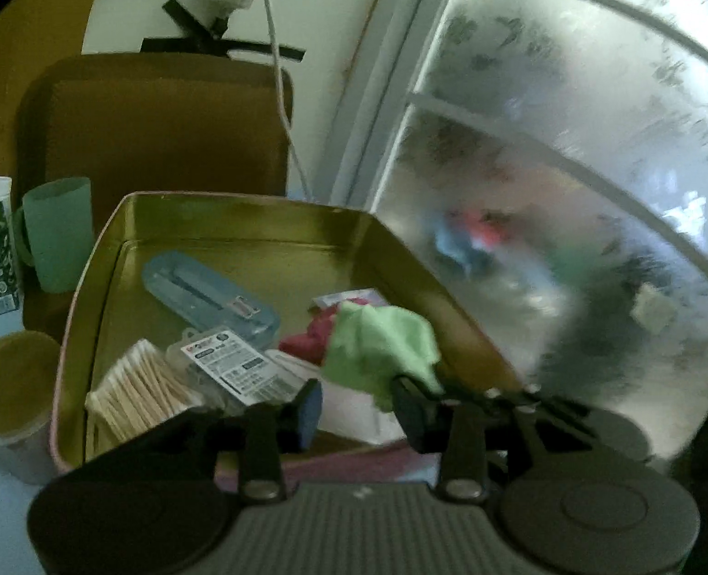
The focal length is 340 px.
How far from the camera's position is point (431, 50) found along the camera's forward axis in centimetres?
41.7

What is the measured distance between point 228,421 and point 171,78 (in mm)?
348

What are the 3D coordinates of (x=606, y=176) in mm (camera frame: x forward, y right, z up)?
(312, 301, 139)

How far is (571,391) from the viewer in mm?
403

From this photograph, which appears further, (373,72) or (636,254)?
(373,72)

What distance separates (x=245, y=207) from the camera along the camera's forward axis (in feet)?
1.16

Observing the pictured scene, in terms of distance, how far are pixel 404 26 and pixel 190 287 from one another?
18.80 inches

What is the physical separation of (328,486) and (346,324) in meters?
0.10

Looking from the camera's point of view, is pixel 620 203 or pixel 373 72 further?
pixel 373 72

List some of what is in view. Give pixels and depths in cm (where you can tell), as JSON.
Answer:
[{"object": "green cup", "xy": [60, 231]}, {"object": "labelled packet", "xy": [230, 364], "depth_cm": 18.5}, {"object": "green cloth", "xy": [381, 345], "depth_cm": 14.7}, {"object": "blue case", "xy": [207, 295], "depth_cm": 24.7}, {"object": "red cloth", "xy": [308, 341], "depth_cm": 24.1}, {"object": "gold tin", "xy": [244, 217], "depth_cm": 35.9}]

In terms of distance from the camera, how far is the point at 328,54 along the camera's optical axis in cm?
41.3

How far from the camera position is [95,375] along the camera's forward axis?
7.02 inches

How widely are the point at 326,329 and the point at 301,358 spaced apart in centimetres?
2.8

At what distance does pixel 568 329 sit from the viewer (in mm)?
395

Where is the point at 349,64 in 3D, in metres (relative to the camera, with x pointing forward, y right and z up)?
(0.447, -0.010, 0.347)

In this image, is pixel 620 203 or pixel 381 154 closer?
pixel 620 203

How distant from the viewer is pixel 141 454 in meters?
0.06

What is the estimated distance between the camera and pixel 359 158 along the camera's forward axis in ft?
1.73
